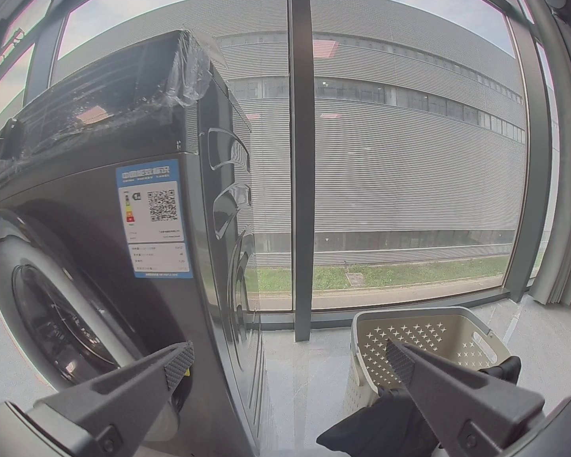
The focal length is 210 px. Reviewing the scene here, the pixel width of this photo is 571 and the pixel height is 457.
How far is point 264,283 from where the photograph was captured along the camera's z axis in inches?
35.59

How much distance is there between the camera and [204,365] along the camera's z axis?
20.9cm

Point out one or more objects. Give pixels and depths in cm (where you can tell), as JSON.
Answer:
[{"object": "basket", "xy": [428, 333], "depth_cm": 47.8}, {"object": "clothes", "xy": [380, 437]}]

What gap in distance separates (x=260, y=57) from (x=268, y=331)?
1.176 meters

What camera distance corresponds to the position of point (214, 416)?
0.242 meters

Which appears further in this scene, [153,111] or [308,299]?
[308,299]

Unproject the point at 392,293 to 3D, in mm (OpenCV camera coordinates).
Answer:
(554, 331, 951)

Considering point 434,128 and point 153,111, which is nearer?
point 153,111

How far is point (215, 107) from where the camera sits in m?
0.219

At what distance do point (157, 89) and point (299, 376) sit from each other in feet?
2.781

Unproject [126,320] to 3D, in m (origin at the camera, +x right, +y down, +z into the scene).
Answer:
(-0.168, 0.095, 0.169)

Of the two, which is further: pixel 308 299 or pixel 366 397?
pixel 308 299

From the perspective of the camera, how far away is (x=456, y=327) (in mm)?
449

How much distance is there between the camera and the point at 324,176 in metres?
0.796

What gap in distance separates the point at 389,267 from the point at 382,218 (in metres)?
0.251

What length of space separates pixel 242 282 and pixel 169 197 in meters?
0.233

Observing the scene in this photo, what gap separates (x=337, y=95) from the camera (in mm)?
709

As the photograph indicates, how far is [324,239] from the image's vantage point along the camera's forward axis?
2.837 feet
